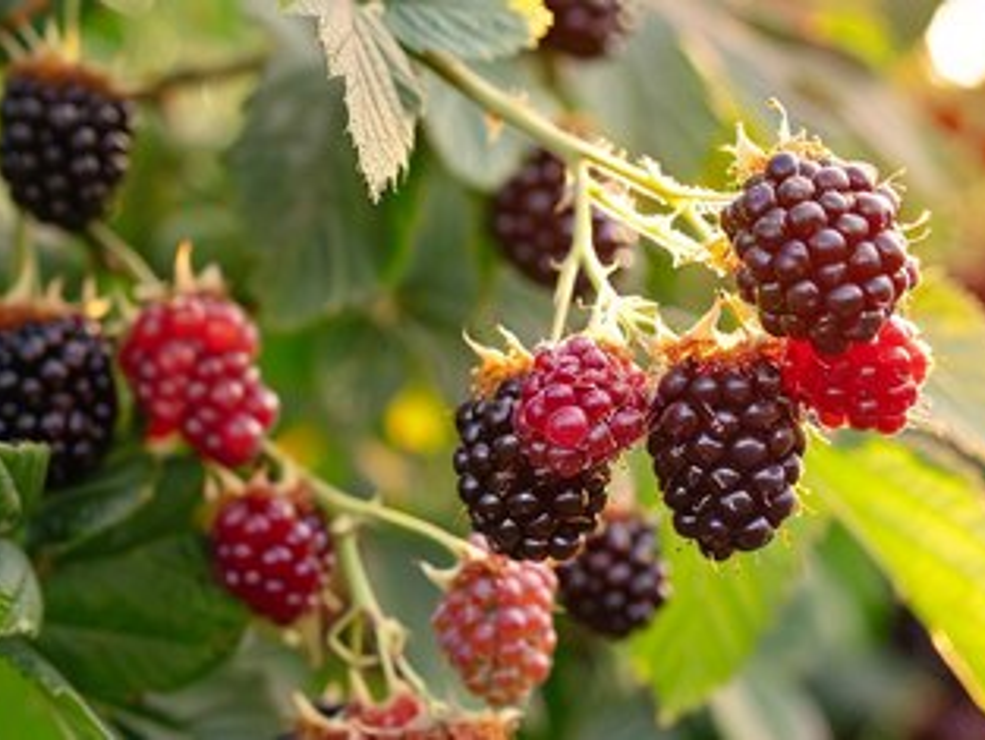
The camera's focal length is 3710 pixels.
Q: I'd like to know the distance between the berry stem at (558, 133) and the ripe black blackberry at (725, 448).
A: roughly 52mm
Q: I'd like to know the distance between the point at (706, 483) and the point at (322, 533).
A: roughly 80mm
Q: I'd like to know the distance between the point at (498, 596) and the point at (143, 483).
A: roughly 52mm
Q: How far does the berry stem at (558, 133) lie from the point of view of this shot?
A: Approximately 448mm.
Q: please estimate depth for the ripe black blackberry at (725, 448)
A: 418mm or so.
